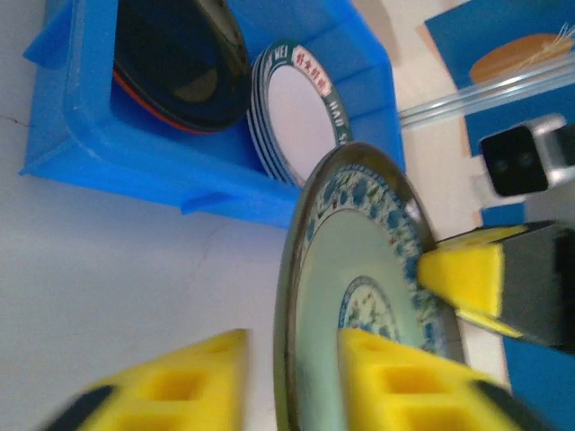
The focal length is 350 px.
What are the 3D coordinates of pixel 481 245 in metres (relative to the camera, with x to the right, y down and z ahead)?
(0.094, 0.015, 0.171)

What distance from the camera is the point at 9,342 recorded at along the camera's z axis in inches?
6.64

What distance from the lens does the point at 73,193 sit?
20.4 centimetres

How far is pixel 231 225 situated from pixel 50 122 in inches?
6.47

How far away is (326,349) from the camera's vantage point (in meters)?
0.11

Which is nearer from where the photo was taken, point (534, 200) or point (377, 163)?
point (377, 163)

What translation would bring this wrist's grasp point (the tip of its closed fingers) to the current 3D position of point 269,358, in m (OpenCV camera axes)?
(-0.018, 0.095, 0.224)

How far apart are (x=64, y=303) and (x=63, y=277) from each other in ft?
0.04

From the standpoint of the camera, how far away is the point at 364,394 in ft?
0.20

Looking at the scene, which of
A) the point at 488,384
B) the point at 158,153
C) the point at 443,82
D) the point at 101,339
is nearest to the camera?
the point at 488,384

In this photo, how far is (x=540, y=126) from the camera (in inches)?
7.58

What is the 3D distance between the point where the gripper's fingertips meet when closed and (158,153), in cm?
9.3

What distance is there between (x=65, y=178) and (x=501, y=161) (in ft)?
0.84

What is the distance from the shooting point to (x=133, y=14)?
228mm

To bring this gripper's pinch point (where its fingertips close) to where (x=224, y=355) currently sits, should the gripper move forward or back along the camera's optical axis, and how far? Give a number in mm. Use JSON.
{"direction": "back", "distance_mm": 18}

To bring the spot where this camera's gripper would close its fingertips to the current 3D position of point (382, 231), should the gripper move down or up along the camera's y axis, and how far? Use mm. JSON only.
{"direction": "up", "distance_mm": 27}

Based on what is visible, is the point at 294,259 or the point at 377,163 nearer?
the point at 294,259

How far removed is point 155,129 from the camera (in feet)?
0.84

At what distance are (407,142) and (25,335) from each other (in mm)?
802

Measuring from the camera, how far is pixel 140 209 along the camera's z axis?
238 mm

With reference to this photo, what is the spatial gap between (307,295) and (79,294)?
0.16 meters

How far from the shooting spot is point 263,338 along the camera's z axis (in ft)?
1.04

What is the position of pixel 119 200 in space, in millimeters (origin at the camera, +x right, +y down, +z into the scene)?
(-109, -9, 226)

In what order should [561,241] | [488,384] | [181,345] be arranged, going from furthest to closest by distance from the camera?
[181,345] → [561,241] → [488,384]

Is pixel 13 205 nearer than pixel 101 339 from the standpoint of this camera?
Yes

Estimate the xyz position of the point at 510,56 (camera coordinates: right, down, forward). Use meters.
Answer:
(0.405, -0.289, 0.636)

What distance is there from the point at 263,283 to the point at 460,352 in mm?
186
